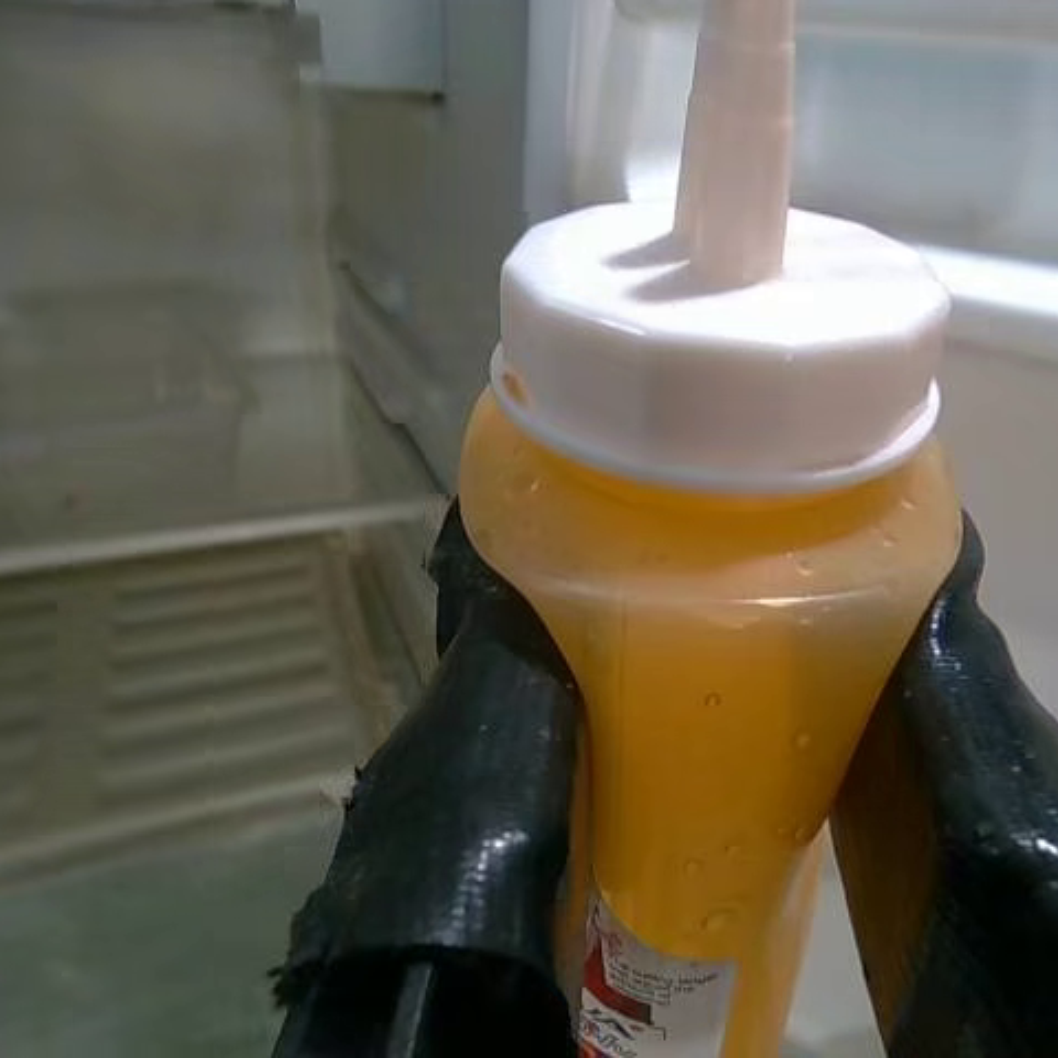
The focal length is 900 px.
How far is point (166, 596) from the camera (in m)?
0.580
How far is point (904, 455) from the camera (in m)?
0.065
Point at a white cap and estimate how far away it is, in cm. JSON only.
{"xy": [732, 342], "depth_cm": 5.7}
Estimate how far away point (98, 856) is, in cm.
42.2
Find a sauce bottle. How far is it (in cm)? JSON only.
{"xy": [708, 483], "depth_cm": 6.0}
